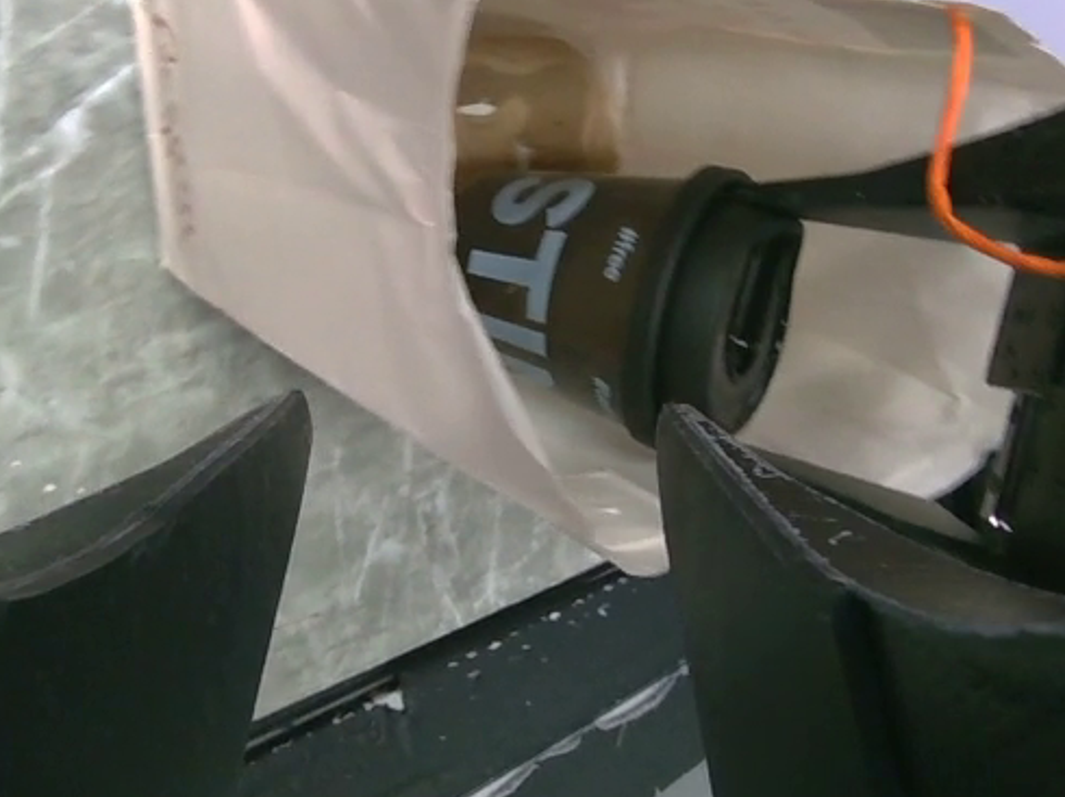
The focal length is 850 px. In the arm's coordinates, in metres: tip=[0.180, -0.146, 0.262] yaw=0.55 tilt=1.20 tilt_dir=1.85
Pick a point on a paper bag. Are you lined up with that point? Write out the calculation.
Paper bag: pixel (303, 90)
Spot straight below the gripper: (158, 469)
Error right in the picture ≈ -0.015 m (measured parallel to the ground, though from here the point appears right of the landing spot)
Error up in the picture ≈ 0.084 m
Picture right, in the arm's axes = (cos(yaw), sin(yaw)) = (cos(0.55), sin(0.55)) = (0.853, 0.523)
Picture up, in the arm's axes = (-sin(yaw), cos(yaw)) = (-0.523, 0.853)
Move = error right * picture right + error up * picture up = -0.015 * (0.853, 0.523) + 0.084 * (-0.523, 0.853) = (-0.057, 0.064) m
Goal = tip + move = (0.180, -0.146) + (-0.057, 0.064) = (0.123, -0.082) m
Length of the move = sqrt((-0.057)^2 + 0.064^2) = 0.086 m
Lined up (within 0.02 m)? 0.086 >= 0.02, so no
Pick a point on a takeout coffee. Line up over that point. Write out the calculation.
Takeout coffee: pixel (635, 296)
Spot straight below the gripper: (158, 469)
Error right in the picture ≈ 0.069 m
Error up in the picture ≈ 0.040 m
Picture right, in the arm's axes = (cos(yaw), sin(yaw)) = (cos(0.55), sin(0.55)) = (0.853, 0.523)
Picture up, in the arm's axes = (-sin(yaw), cos(yaw)) = (-0.523, 0.853)
Move = error right * picture right + error up * picture up = 0.069 * (0.853, 0.523) + 0.040 * (-0.523, 0.853) = (0.038, 0.070) m
Goal = tip + move = (0.180, -0.146) + (0.038, 0.070) = (0.218, -0.076) m
Length of the move = sqrt(0.038^2 + 0.070^2) = 0.080 m
Lined up to begin with (within 0.02 m)? 0.080 >= 0.02, so no
